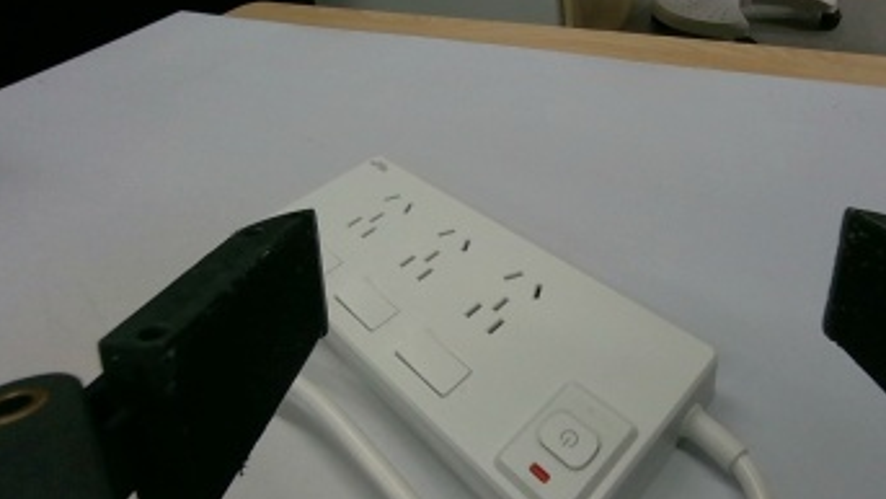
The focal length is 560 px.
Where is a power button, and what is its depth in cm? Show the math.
Location: (572, 443)
Opposite edges: (545, 420), (590, 458)
Span in pixels = √((590 - 545)² + (458 - 420)²) = 59 px
Actual span ≈ 1.8 cm
Distance from the camera = focal length × actual span / span in pixels = 560 × 1.8 / 59 = 17.1 cm
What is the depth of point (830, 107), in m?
0.350
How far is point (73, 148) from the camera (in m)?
0.417
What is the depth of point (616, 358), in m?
0.197
